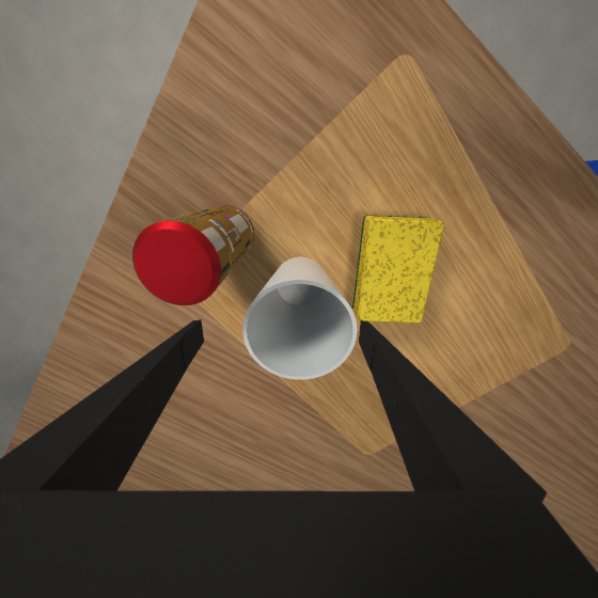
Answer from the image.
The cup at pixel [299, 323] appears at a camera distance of 11.0 inches.
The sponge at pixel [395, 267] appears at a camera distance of 10.4 inches.
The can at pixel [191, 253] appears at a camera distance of 6.1 inches.
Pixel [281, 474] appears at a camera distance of 17.1 inches.
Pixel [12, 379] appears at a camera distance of 47.6 inches.
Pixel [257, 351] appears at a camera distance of 8.4 inches.
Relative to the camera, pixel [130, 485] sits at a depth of 17.6 inches.
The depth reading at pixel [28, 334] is 44.0 inches.
